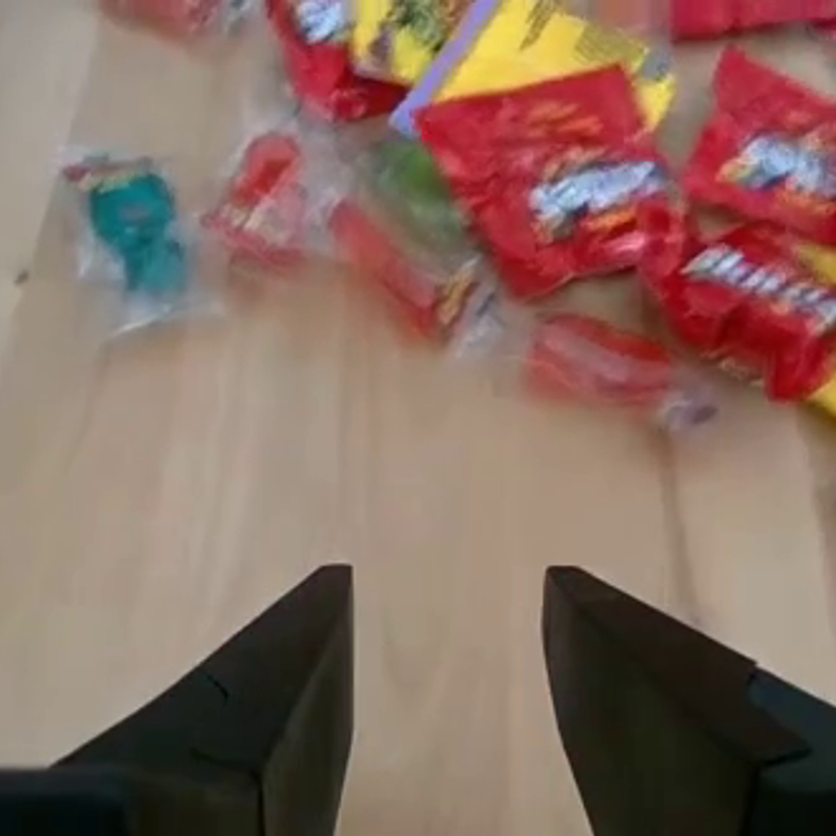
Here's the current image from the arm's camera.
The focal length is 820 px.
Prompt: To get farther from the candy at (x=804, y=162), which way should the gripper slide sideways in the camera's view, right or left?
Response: Left.

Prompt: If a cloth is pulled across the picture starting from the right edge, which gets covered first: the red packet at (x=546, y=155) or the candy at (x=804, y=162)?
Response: The candy.

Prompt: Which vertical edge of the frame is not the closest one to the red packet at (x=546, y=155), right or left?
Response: Left.

